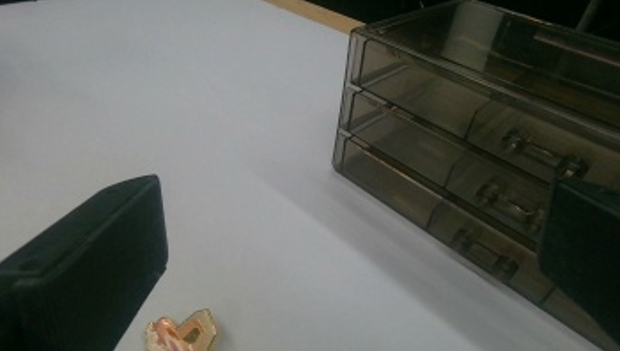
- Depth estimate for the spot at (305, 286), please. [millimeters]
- 208 millimeters
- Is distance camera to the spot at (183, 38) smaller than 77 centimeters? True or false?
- true
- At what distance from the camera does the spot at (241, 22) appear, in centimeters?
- 48.9 centimeters
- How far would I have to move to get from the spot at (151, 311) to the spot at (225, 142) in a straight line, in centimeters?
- 14.0 centimeters
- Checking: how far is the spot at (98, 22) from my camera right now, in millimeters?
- 458 millimeters
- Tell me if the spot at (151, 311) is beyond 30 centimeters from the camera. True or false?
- false
